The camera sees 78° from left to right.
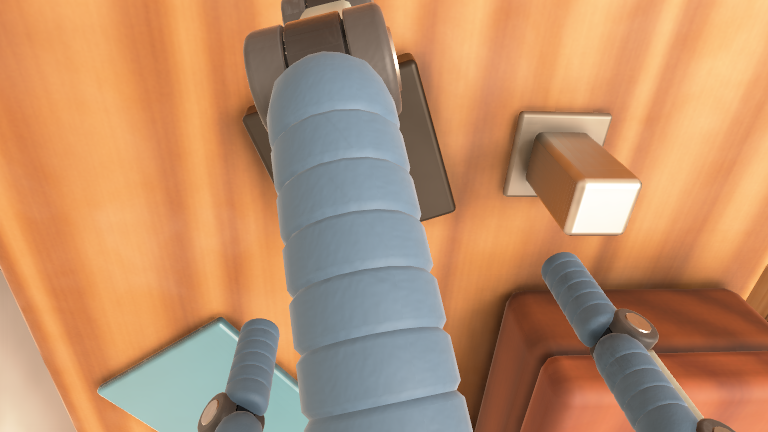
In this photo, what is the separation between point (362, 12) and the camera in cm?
5.8

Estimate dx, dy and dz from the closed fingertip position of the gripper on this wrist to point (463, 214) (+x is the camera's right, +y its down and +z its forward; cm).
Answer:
(4.4, -0.5, 10.1)

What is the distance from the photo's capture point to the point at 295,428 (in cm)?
35.7

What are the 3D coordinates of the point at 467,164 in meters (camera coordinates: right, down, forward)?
(0.046, -0.028, 0.260)

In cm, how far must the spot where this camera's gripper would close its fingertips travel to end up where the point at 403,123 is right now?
6.9

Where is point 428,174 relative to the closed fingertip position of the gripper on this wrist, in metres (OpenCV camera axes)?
(0.020, -0.025, 0.065)

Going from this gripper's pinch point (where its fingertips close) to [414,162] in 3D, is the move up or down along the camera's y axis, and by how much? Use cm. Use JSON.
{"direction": "up", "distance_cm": 3.0}

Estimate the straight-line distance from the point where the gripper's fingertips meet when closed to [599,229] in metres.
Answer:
0.103

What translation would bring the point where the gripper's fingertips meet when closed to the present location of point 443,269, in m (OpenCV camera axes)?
(0.035, 0.030, 0.121)

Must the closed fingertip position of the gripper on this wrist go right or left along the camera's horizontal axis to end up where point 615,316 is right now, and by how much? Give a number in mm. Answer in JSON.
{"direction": "right", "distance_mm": 74}

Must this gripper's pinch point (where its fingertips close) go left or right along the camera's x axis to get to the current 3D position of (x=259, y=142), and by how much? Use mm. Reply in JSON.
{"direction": "left", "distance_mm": 61}

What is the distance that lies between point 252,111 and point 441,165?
0.095 m

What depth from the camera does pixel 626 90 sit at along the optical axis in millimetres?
245

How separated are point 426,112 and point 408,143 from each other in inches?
0.68

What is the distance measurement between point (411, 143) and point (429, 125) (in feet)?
0.040

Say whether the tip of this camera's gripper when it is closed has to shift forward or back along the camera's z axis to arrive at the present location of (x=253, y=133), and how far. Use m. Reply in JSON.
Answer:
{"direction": "forward", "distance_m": 0.046}

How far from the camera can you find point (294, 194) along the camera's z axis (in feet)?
0.161

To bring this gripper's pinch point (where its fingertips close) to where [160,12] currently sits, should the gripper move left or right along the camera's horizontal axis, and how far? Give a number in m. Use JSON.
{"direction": "left", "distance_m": 0.100}

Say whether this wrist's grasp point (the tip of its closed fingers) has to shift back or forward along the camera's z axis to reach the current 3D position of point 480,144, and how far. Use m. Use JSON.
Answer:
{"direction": "forward", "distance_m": 0.078}

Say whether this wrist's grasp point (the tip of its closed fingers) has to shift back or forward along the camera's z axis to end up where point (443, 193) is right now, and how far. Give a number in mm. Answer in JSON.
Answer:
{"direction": "forward", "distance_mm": 71}
